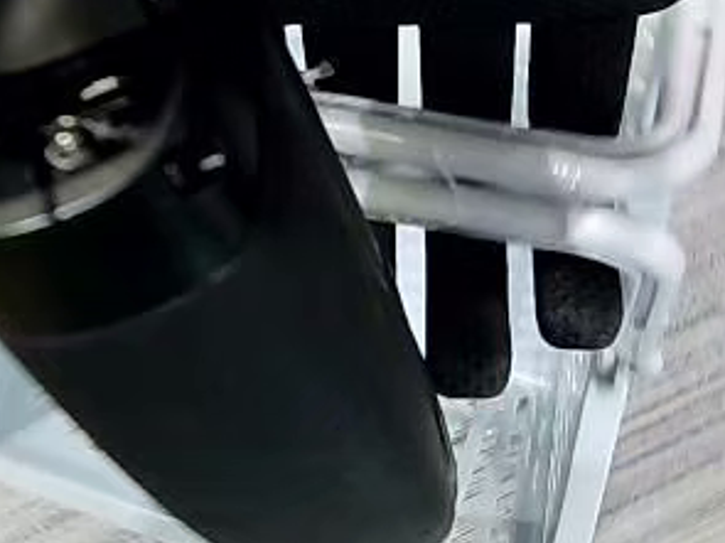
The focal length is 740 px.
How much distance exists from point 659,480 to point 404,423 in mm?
611

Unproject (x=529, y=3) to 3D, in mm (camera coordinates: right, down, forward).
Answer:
(16, -25, 68)

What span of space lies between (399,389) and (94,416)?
28 mm

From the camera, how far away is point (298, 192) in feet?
0.198

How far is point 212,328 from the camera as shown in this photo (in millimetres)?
58

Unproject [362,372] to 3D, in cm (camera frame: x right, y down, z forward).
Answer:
(0.0, 0.9, 6.9)

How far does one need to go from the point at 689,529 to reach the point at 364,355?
637 mm

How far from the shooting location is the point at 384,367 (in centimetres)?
7.2

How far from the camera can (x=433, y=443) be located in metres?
0.082

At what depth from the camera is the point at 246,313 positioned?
0.194 ft

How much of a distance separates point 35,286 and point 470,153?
62 mm

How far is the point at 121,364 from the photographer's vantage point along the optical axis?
5.8cm

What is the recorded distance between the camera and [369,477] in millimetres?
76

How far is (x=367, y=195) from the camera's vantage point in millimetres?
107

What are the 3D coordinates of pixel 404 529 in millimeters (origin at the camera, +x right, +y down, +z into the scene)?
(5, 28, 83)

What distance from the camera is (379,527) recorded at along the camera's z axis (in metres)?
0.080

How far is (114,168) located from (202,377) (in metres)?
0.018
